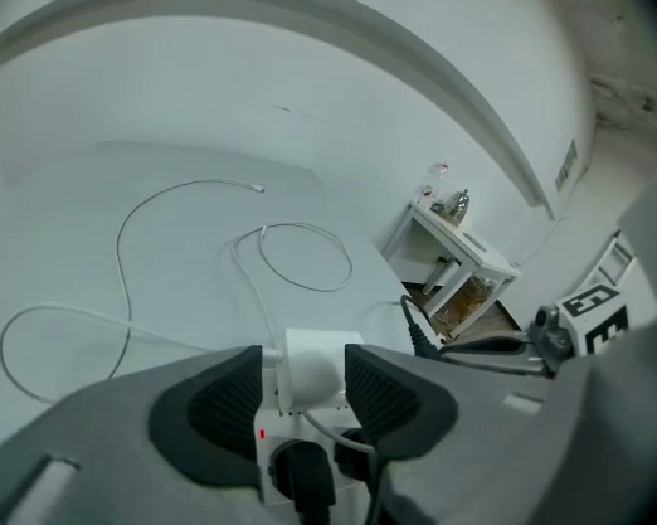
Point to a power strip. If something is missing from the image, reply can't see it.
(282, 423)
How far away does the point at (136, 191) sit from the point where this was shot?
255 millimeters
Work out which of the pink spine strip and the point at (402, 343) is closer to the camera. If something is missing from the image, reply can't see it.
can't see it
